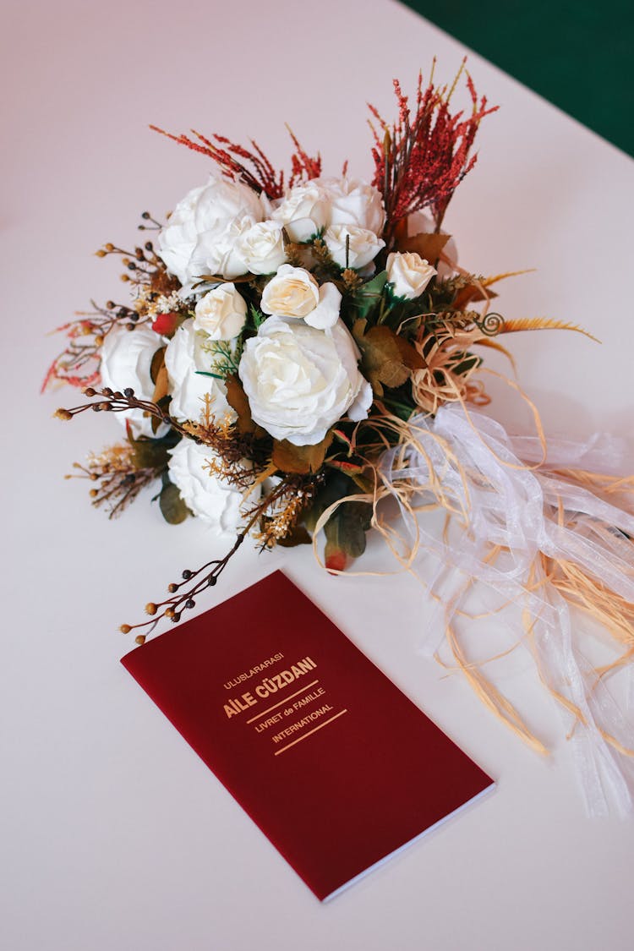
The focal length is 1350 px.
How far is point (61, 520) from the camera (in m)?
0.783
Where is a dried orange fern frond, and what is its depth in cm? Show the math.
Location: (543, 326)
Endpoints: (504, 322), (600, 341)
Size in pixels = √((600 - 504)² + (341 - 322)²) = 98 px
True size ≈ 5.4 cm
Depth = focal length × true size / size in pixels = 1350 × 5.4 / 98 = 74.4 cm
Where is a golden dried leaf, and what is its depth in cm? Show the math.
Location: (385, 356)
Endpoints: (356, 321), (405, 380)
Size in pixels = √((405 - 356)² + (380 - 321)²) = 77 px
True size ≈ 3.9 cm
Depth = focal length × true size / size in pixels = 1350 × 3.9 / 77 = 68.4 cm
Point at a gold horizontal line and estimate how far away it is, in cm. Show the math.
Location: (310, 732)
Endpoints: (275, 754), (347, 710)
Size in pixels = √((347 - 275)² + (754 - 710)²) = 84 px
True size ≈ 4.2 cm
Depth = focal length × true size / size in pixels = 1350 × 4.2 / 84 = 67.5 cm
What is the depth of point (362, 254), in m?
0.694
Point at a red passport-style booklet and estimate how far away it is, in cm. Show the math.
Location: (304, 731)
Endpoints: (182, 625), (421, 834)
Size in pixels = √((421 - 182)² + (834 - 625)²) = 317 px
True size ≈ 15.7 cm
Depth = focal length × true size / size in pixels = 1350 × 15.7 / 317 = 66.9 cm
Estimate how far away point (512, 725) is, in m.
0.671
